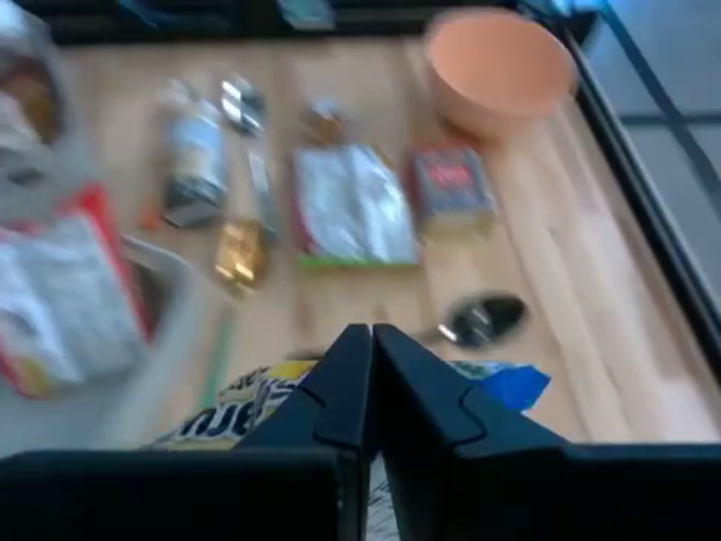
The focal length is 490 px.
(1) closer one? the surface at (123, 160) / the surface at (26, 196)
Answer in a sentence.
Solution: Looking at the surface at (123, 160) and the surface at (26, 196), the camera sits closer to the surface at (26, 196).
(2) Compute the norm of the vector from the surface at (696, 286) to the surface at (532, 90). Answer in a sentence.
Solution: The segment joining the surface at (696, 286) and the surface at (532, 90) has a length of 247 mm.
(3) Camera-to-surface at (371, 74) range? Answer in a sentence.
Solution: Seen from the camera, the surface at (371, 74) lies at a depth of 572 mm.
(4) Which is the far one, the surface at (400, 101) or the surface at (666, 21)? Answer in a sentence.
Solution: Ranking the surface at (400, 101) and the surface at (666, 21) by depth, the farther comes out as the surface at (666, 21).
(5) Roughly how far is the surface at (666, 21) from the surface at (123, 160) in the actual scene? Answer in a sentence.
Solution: From the surface at (666, 21) to the surface at (123, 160) it is 2489 mm.
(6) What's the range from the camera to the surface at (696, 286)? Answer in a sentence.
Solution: From the lens, the surface at (696, 286) is about 460 mm away.
